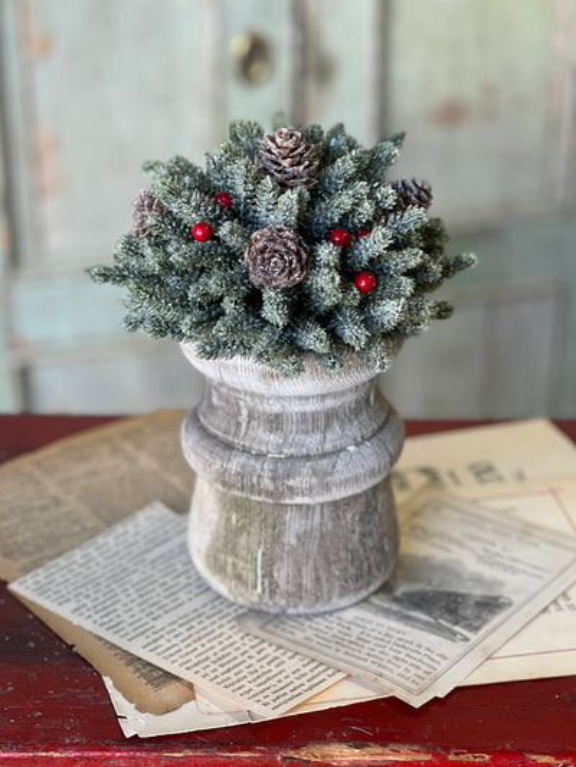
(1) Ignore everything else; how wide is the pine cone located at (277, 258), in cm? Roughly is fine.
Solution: 3 cm
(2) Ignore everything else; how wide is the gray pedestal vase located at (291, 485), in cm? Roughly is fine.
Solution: 11 cm
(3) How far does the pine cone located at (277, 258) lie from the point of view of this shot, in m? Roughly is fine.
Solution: 0.76 m
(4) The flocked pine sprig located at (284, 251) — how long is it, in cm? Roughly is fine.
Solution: 20 cm
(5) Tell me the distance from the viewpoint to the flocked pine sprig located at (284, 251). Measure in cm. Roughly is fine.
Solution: 77 cm
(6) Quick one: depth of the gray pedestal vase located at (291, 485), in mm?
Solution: 829 mm
